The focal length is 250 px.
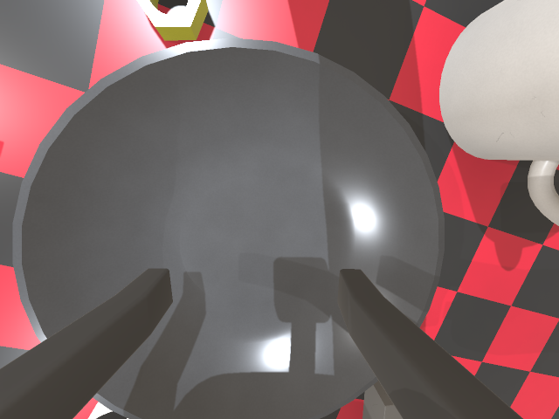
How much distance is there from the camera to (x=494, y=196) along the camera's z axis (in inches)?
6.39

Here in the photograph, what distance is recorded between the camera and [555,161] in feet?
0.413

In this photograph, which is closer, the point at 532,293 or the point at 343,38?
the point at 343,38

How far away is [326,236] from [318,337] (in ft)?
0.199

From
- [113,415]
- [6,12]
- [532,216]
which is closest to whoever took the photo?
[6,12]

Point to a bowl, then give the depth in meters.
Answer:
(231,225), 0.139 meters

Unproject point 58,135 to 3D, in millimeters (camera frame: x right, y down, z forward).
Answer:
(-78, -26, 88)

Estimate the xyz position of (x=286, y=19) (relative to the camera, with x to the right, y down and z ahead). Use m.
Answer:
(0.004, -0.095, 0.125)

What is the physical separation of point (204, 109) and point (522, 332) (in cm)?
27.1

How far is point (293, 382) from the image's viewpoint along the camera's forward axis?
0.141 metres

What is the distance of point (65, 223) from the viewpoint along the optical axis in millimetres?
105

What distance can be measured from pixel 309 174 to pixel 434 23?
105mm

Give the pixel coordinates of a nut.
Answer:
(179, 23)

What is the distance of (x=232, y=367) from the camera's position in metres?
0.143

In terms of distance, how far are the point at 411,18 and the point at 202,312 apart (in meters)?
0.200

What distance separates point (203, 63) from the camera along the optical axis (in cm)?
9.3

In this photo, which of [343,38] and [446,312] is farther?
[446,312]

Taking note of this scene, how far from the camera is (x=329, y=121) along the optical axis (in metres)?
0.116

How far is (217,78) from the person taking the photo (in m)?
0.100
